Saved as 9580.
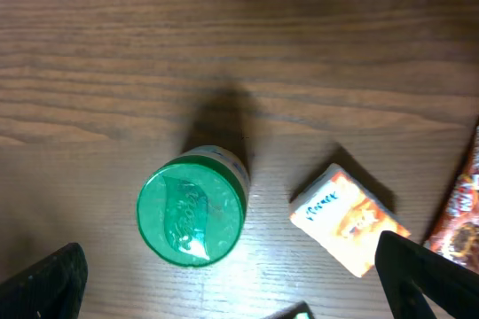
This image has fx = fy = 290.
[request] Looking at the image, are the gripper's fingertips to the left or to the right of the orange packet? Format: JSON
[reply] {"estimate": "left"}
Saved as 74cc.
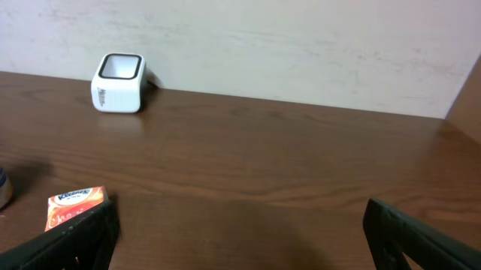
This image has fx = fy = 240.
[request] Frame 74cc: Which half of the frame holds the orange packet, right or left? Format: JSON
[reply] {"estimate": "left"}
